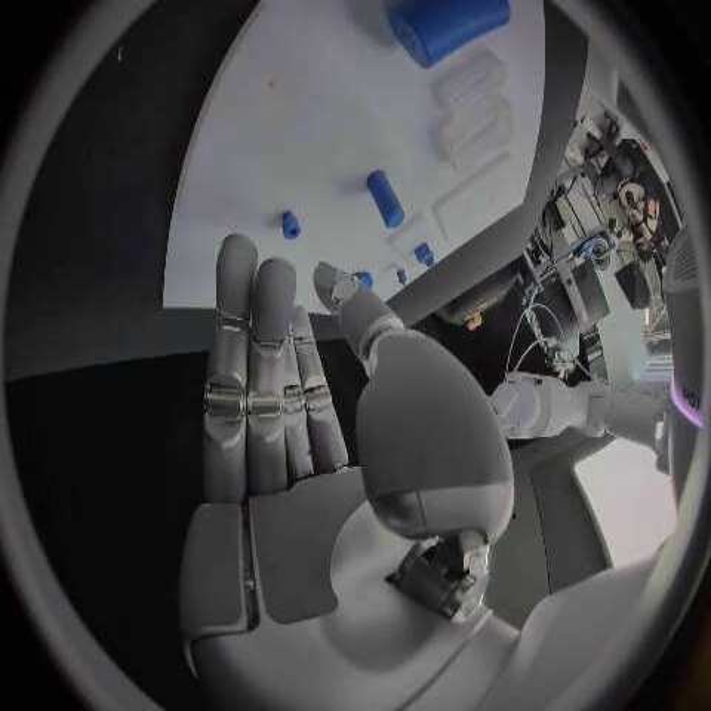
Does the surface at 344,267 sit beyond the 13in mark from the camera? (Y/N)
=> N.
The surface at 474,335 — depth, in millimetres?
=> 2809mm.
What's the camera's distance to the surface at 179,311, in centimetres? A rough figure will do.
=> 19cm.
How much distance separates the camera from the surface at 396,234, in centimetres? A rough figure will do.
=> 23cm.
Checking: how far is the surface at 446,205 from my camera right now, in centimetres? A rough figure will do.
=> 20cm.
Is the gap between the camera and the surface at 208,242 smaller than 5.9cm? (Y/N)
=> N.
